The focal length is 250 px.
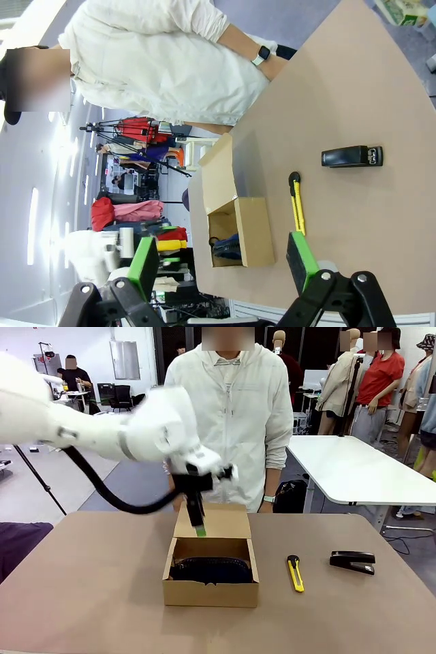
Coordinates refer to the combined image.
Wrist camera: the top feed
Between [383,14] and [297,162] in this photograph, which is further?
[297,162]

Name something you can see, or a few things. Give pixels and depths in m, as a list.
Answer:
- utility knife (297, 205): 0.528 m
- stapler (352, 155): 0.348 m
- table (354, 82): 0.392 m

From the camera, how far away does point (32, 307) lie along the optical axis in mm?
2300

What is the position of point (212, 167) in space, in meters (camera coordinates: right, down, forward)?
(-0.017, -0.002, 0.801)

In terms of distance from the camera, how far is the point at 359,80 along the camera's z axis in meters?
0.382

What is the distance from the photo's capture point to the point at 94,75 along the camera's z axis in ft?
2.135

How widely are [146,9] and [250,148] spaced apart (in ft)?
1.661

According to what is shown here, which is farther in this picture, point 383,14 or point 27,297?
point 27,297

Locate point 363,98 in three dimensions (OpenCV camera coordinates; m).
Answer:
(0.259, -0.124, 0.378)

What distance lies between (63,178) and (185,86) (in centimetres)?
523.6

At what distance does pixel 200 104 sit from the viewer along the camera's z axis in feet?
2.561

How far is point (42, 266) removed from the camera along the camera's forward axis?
305.3 centimetres

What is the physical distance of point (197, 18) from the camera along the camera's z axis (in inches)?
22.88

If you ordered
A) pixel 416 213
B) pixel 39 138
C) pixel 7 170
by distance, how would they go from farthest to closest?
1. pixel 39 138
2. pixel 7 170
3. pixel 416 213

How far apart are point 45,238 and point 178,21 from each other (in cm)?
429.6

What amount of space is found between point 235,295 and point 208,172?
447 millimetres

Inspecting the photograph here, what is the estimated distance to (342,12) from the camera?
39.5cm

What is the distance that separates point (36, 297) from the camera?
253.6cm
